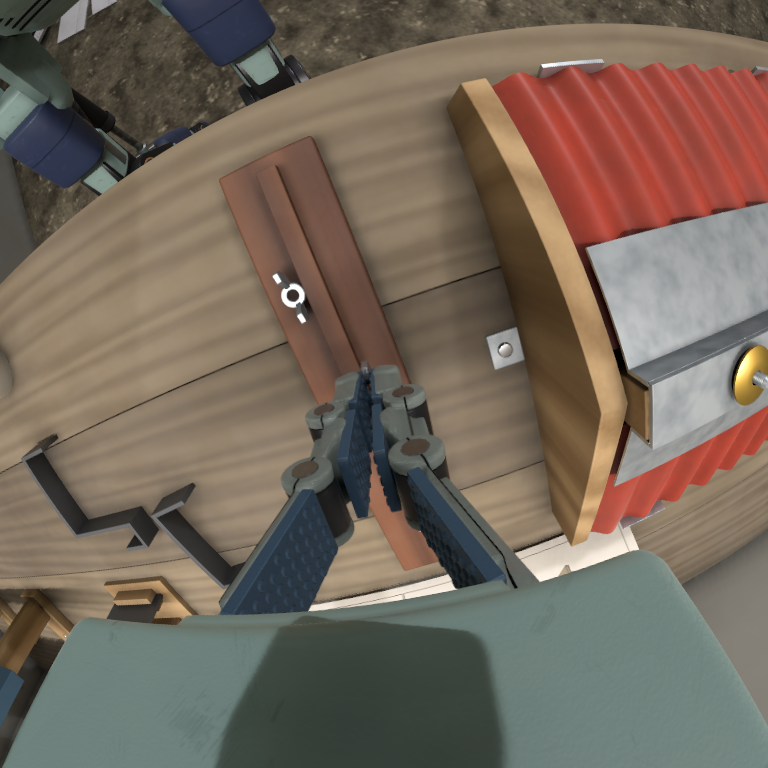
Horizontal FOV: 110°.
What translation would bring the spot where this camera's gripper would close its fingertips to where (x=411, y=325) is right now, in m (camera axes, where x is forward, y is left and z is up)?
(0.072, -0.022, 0.047)

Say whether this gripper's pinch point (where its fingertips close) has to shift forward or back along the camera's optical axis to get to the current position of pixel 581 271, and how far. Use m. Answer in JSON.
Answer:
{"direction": "back", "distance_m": 0.022}

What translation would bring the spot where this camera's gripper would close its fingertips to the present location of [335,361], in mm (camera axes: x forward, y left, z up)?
(61, 23, 24)

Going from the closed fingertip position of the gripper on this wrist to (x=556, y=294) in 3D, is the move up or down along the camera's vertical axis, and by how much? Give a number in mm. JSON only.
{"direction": "up", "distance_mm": 50}

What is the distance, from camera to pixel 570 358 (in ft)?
0.546

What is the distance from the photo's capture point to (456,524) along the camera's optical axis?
0.079 m

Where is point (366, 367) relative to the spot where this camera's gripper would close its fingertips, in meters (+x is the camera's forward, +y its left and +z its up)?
(0.006, 0.003, 0.018)

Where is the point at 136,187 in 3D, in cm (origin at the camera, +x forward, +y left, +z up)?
(20.1, 16.0, 12.7)

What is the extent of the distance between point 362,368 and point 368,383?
0.015 meters

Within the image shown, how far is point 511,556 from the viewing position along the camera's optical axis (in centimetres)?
7.4

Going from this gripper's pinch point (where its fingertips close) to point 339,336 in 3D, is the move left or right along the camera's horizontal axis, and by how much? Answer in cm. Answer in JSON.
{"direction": "left", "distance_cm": 2.0}

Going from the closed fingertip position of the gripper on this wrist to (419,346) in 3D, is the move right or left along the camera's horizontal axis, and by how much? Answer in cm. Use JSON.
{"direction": "right", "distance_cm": 2.7}

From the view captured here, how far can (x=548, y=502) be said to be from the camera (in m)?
0.298

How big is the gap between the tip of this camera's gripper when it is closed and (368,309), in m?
0.079

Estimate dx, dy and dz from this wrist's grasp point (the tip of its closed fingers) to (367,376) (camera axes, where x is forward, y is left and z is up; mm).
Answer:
(7, 2, 15)

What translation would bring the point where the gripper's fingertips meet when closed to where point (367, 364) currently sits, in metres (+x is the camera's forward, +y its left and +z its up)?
(0.009, 0.002, 0.020)

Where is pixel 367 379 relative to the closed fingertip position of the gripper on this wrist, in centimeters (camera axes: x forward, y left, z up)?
(0.8, 0.2, 1.3)

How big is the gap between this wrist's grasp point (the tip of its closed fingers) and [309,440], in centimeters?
11.4
